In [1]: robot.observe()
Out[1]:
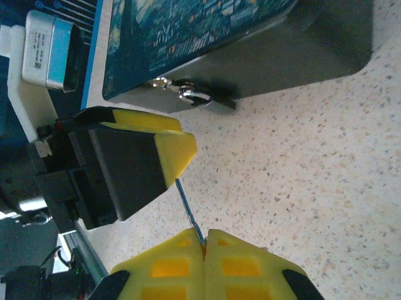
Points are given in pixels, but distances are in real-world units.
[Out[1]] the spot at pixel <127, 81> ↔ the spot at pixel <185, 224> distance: 16.2 cm.
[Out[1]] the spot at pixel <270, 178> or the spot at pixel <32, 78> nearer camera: The spot at pixel <32, 78>.
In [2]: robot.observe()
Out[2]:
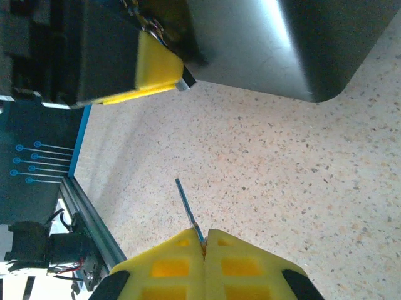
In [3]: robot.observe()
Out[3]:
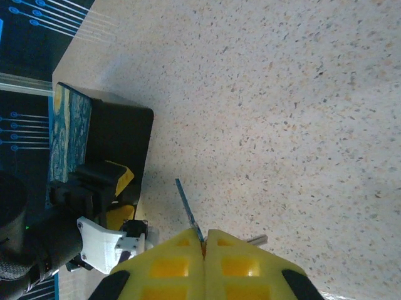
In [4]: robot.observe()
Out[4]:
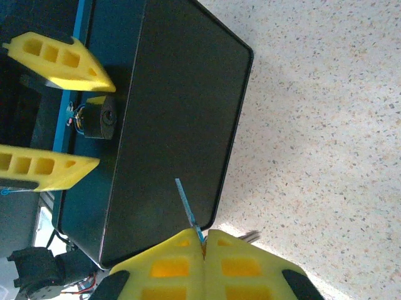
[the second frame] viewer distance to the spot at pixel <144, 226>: 36.7 cm.
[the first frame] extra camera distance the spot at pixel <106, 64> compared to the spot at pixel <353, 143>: 12.5 cm.
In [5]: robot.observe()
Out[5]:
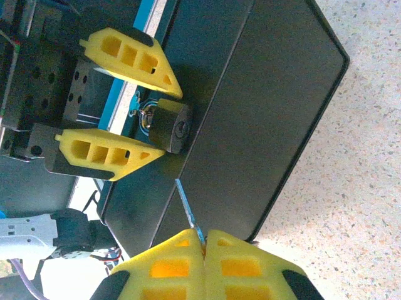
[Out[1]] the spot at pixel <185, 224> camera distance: 27.5 cm.
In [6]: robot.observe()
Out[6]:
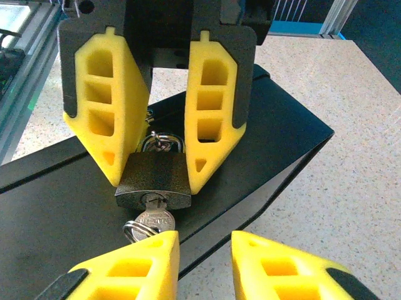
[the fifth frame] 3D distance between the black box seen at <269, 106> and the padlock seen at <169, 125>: 9.1 cm.
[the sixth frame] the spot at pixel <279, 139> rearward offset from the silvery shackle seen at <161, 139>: 2.8 cm.
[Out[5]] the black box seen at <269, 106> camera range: 19.9 cm.
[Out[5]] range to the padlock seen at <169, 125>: 15.4 cm.
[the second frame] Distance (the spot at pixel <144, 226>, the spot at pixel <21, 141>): 52.8 cm.
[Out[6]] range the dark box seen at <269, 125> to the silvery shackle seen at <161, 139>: 7.9 cm.
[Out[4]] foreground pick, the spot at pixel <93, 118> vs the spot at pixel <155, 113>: The spot at pixel <93, 118>.
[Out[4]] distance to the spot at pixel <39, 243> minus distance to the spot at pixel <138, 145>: 51.3 cm.
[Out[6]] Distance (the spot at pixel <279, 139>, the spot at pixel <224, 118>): 7.6 cm.
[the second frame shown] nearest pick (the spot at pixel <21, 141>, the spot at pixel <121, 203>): The spot at pixel <121, 203>.
